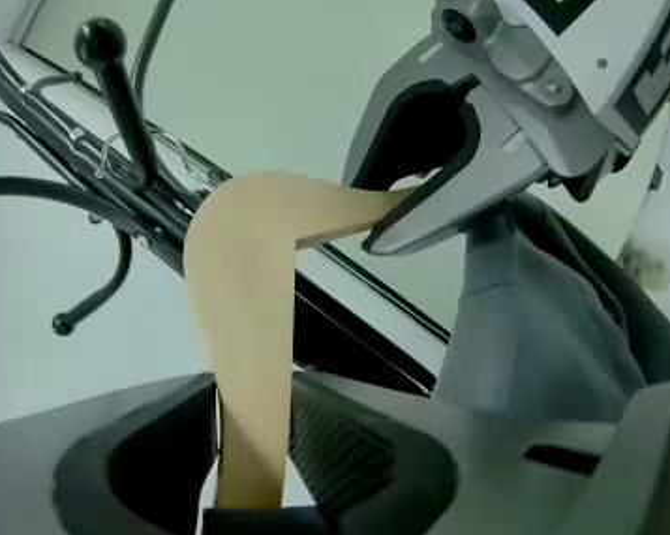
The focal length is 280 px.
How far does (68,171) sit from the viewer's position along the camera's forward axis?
15.4 centimetres

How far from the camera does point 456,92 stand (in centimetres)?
13.0

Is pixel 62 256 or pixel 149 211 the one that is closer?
pixel 149 211

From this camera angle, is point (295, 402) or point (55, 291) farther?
point (55, 291)

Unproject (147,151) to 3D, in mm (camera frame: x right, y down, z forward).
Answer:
(-95, -60, 116)

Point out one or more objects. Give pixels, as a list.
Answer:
- clothing (548, 320)

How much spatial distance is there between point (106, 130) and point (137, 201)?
1.530ft

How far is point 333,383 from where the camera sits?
0.315ft

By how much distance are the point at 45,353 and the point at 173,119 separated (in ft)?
2.436

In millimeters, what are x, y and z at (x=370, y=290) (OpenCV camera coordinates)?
(81, 51, 664)

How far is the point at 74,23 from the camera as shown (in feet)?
1.461

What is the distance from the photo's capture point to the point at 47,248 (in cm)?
46.9

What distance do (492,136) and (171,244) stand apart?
0.196 m

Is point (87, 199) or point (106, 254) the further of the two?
point (106, 254)

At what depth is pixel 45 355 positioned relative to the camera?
50.4 cm

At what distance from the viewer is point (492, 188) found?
0.400ft

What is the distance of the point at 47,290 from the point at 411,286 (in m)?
0.925

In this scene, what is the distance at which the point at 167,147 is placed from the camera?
1.807ft
